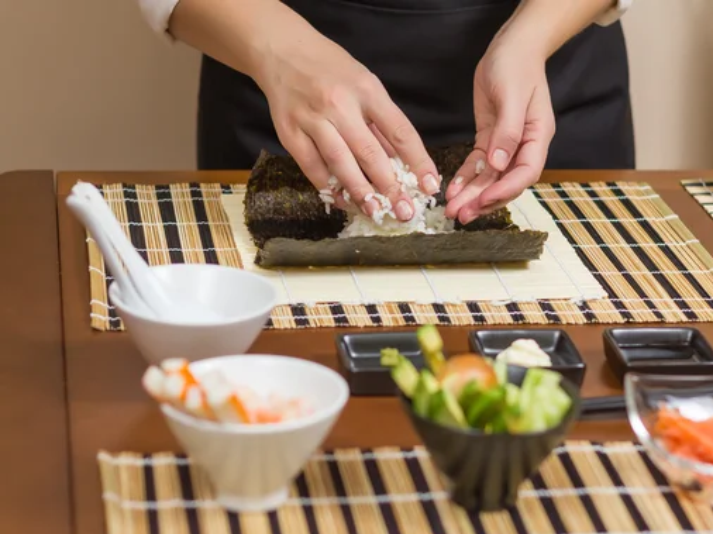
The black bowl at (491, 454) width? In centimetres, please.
7.7cm
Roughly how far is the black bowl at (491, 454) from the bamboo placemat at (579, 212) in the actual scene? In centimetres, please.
53.7cm
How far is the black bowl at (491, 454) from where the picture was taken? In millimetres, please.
972mm
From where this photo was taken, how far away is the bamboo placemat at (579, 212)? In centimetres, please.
148.2cm
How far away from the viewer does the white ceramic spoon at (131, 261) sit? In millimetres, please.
1108mm
